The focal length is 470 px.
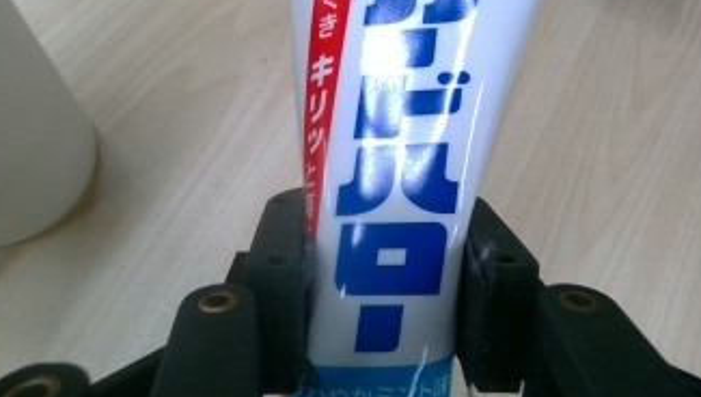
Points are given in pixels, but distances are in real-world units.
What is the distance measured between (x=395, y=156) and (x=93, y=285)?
0.139 meters

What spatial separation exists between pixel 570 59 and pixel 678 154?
69 mm

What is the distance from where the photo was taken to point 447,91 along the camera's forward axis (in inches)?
3.16

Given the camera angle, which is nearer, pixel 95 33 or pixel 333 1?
pixel 333 1

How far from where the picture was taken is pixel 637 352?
6.2 cm

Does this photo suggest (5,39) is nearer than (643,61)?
Yes

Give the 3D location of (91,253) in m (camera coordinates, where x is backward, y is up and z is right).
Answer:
(-0.171, -0.021, -0.097)

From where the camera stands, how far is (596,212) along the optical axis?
215 millimetres

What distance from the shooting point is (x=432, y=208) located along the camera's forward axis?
0.270ft

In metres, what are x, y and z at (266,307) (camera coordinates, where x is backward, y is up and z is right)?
(-0.075, -0.017, -0.014)

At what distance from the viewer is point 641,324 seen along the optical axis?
20.2 centimetres

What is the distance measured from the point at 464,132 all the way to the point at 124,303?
0.143 metres

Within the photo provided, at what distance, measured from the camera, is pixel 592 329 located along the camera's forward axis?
0.067 m

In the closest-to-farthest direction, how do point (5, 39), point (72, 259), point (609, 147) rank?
1. point (5, 39)
2. point (72, 259)
3. point (609, 147)

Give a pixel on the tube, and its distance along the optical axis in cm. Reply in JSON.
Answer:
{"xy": [404, 186], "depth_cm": 8.2}

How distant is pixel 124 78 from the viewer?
196mm

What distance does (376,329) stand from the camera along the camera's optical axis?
8.3cm

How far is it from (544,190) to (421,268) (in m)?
0.152
